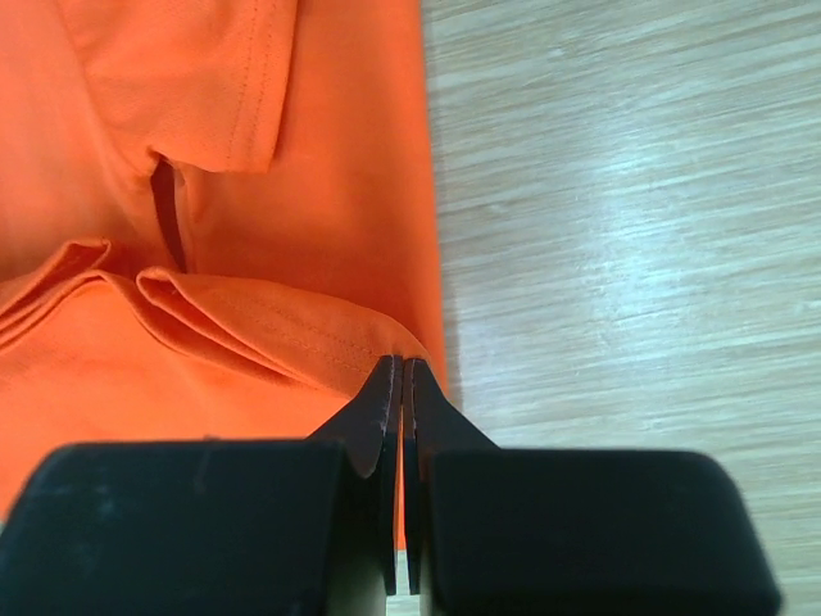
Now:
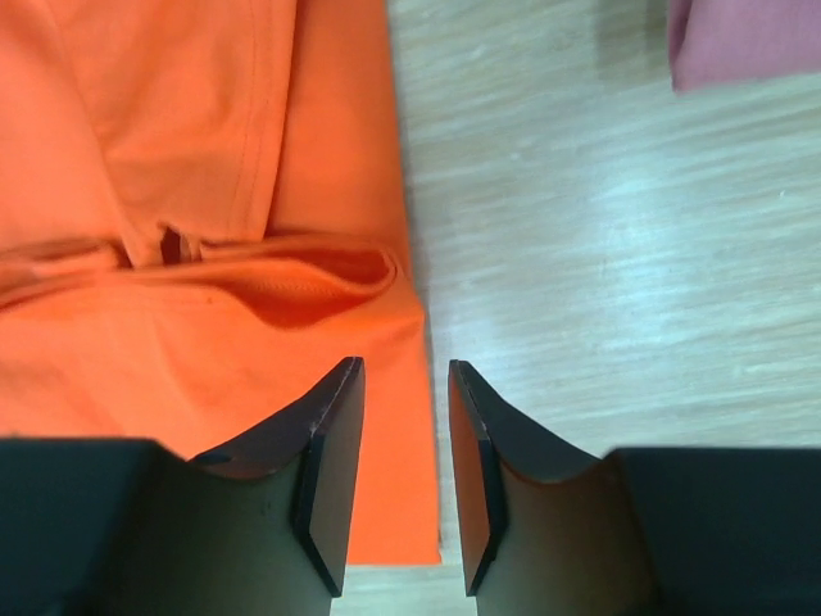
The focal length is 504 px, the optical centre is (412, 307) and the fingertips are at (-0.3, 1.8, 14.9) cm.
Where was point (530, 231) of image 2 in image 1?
[573, 143]
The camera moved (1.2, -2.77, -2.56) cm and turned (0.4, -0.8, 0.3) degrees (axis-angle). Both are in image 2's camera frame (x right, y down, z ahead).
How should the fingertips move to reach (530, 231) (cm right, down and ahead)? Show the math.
In image 1: (573, 143)
Lens distortion: small
Corrected for the turn = (573, 143) rotated by (-0.4, 0.8, -0.3) degrees = (580, 145)
Shift in y = 145 − 231 = -86 px
Pixels from centre = 145 − 307 = -162 px
Depth = (focal length × move down − pixels from centre × move ahead) ÷ shift = (504 × (-2.77) − (-162) × (-2.56)) ÷ (-86) = (-1396.08 − 414.72) ÷ (-86) = -1810.8 ÷ (-86) = 21.1 cm
Right of the camera = (x − centre x) × depth ÷ focal length = (530 − 412) × 21.1 ÷ 504 = 4.9 cm
Down from the camera = (y − centre y) × depth ÷ focal length = (231 − 307) × 21.1 ÷ 504 = -3.2 cm
From the fingertips = (right, down, depth) − fingertips = (4.9, -3.2, 21.1) − (-0.3, 1.8, 14.9) = (5.2, -5.0, 6.2) cm
Between the fingers? no
